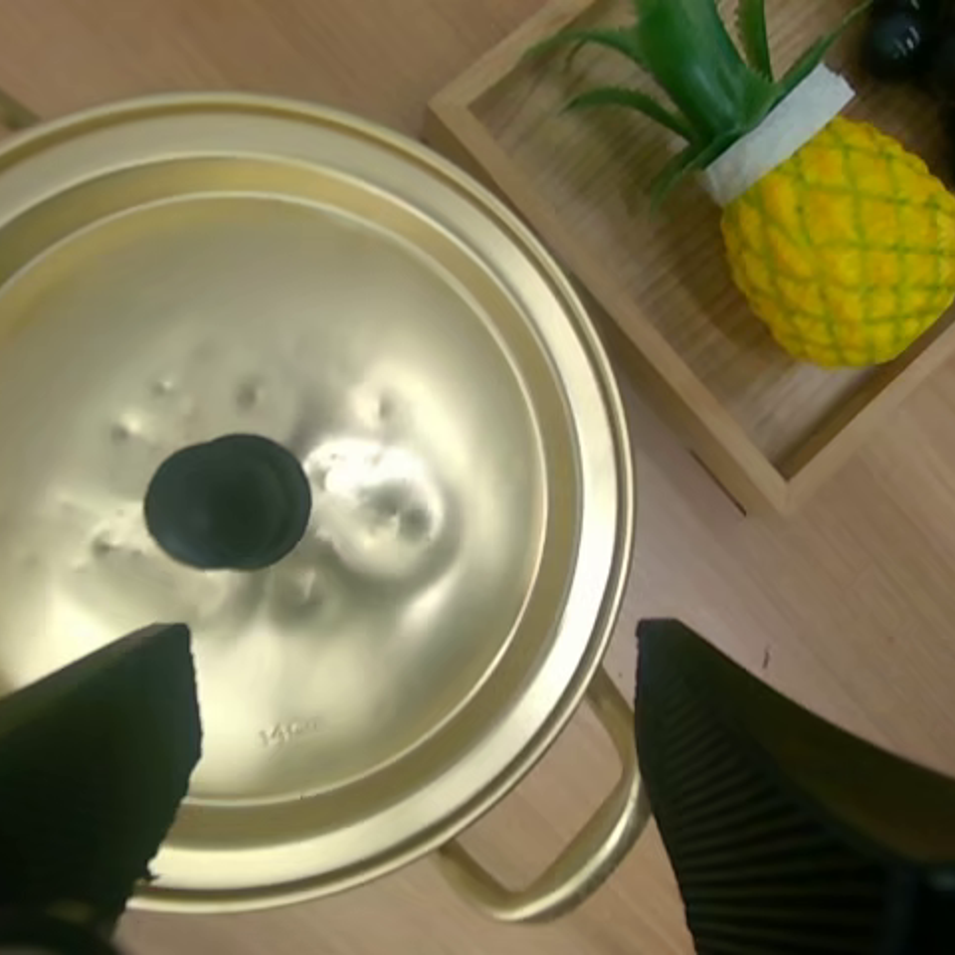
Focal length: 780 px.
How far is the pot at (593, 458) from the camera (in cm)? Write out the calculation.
Real size ≈ 17.1 cm
Edges: (244, 96), (244, 910)
Apparent size = 910 − 96 = 814 px
Depth = focal length × real size ÷ apparent size = 780 × 17.1 ÷ 814 = 16.4 cm
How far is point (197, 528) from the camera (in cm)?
13.4
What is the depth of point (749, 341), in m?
0.248
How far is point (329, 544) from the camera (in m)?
0.162
